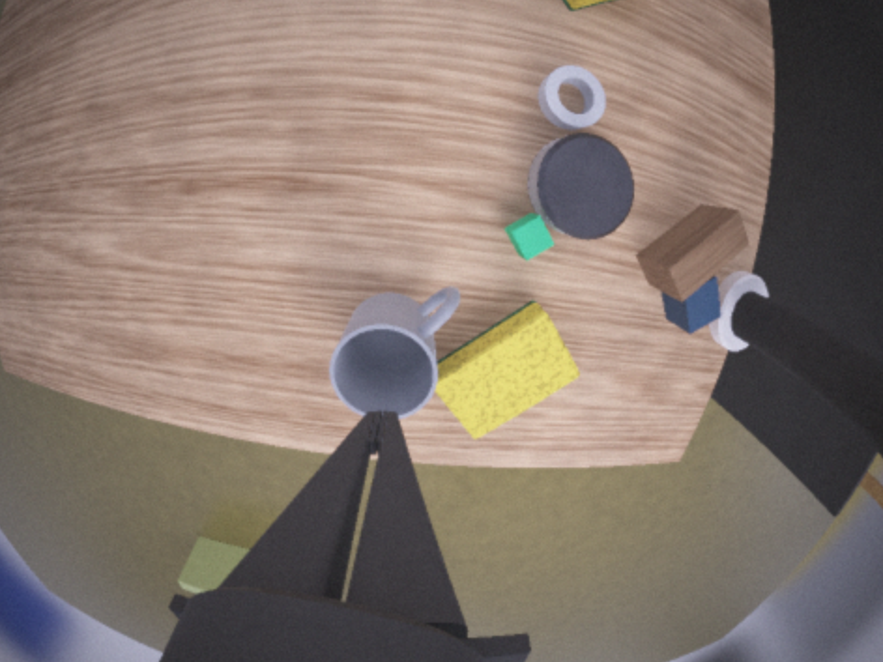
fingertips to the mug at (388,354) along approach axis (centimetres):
15.3
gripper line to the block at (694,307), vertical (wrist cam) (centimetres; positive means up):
2.2
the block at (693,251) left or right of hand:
right
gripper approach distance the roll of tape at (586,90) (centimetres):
14.8
